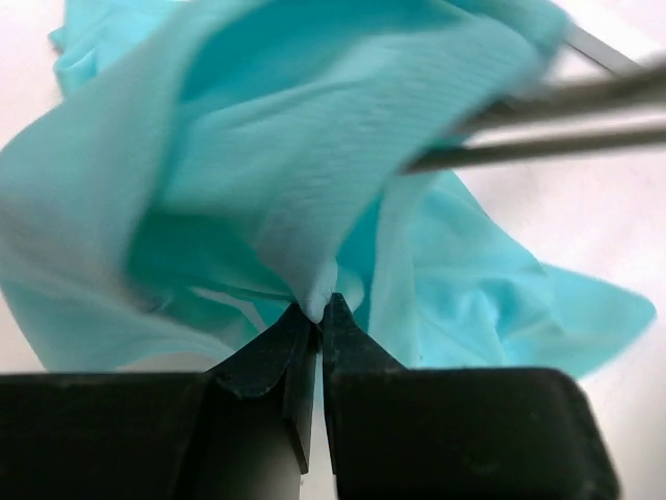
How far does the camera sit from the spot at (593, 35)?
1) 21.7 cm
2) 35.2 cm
2) 35.2 cm

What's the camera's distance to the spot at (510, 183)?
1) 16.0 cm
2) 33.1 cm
2) 33.1 cm

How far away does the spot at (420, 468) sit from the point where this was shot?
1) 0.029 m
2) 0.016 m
1) 0.029 m

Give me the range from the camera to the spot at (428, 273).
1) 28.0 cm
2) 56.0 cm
1) 28.0 cm

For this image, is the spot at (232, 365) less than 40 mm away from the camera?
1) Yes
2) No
2) No

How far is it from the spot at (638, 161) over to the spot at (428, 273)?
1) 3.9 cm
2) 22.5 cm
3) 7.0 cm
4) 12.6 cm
2) 22.5 cm

